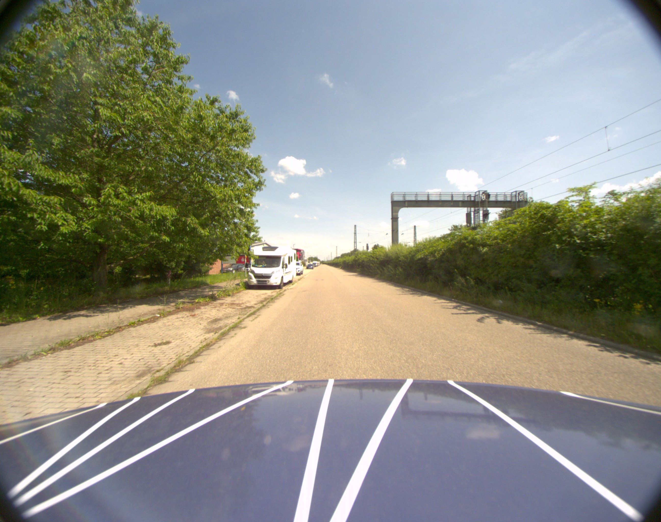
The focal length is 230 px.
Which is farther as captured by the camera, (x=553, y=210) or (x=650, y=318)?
(x=553, y=210)

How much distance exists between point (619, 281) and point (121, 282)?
2415 centimetres

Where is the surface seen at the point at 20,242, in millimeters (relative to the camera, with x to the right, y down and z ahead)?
(-8447, -571, 6287)

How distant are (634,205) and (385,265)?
57.4ft

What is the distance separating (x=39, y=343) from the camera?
4.68m

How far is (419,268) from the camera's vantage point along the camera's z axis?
13408 mm

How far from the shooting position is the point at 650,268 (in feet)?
13.6

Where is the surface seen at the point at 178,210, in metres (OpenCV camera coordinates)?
(-5.31, -1.85, 8.03)

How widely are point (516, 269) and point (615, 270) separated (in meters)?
2.43

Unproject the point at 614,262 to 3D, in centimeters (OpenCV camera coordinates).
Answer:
(648, -1, 532)

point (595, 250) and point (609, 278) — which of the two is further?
point (595, 250)

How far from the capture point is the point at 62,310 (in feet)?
23.7

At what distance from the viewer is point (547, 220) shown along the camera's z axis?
253 inches

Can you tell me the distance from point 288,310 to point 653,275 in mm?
8714

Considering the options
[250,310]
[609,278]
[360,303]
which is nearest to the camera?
[609,278]

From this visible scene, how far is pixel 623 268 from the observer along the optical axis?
15.1 feet

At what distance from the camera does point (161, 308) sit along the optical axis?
825 centimetres

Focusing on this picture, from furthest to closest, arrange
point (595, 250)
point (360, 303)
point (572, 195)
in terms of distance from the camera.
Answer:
point (360, 303)
point (572, 195)
point (595, 250)

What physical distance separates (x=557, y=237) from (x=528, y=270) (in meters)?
1.44

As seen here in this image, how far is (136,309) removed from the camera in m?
8.01

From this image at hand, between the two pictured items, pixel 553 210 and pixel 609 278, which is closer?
pixel 609 278

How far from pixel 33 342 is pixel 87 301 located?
4.47 meters

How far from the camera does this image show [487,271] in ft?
26.6
